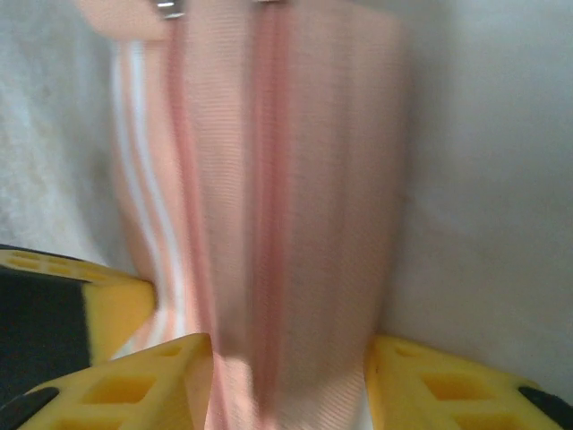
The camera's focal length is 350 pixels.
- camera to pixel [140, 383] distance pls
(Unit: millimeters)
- About 71mm.
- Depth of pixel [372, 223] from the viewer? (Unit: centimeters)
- Estimated at 8.5cm.
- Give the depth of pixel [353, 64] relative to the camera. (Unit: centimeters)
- It's roughly 7.8cm from the lens.
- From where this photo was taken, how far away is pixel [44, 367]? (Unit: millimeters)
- The camera is 121mm from pixel [44, 367].
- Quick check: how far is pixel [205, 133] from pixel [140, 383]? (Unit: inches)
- approx 2.6in
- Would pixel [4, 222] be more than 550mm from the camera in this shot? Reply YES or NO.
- NO.
